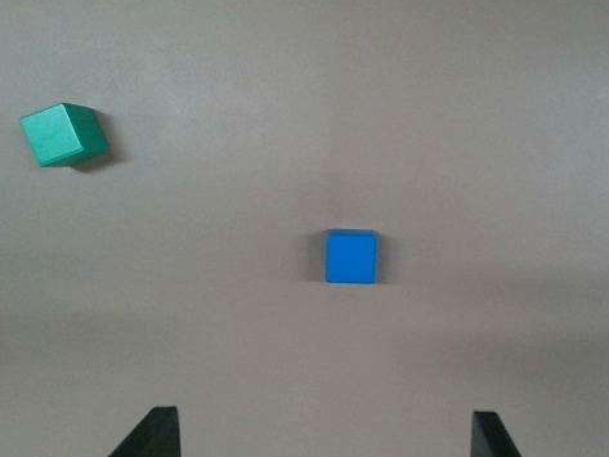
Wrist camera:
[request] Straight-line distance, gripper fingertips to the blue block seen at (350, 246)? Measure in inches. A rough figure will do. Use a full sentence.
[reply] The blue block seen at (350, 246) sits 13 inches from the gripper's fingertips.
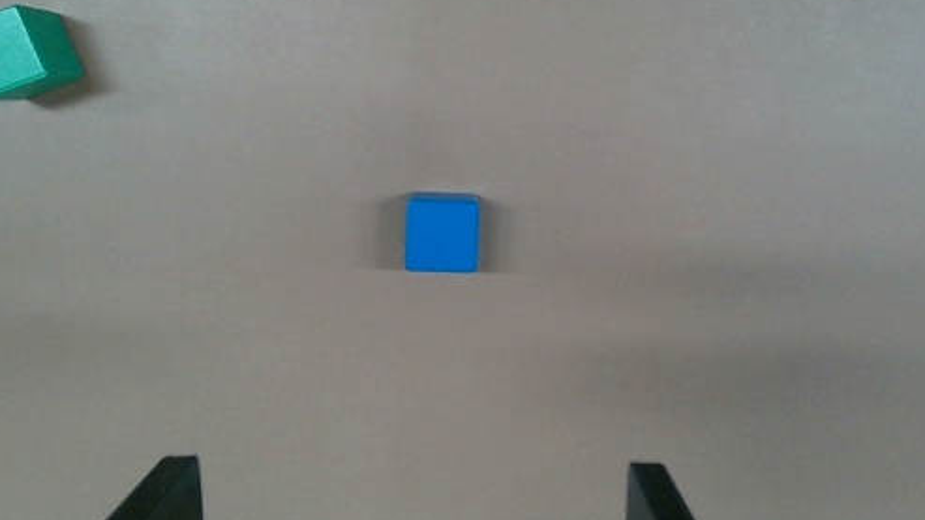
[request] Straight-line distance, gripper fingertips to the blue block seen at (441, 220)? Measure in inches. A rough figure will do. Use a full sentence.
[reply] The blue block seen at (441, 220) sits 13 inches from the gripper's fingertips.
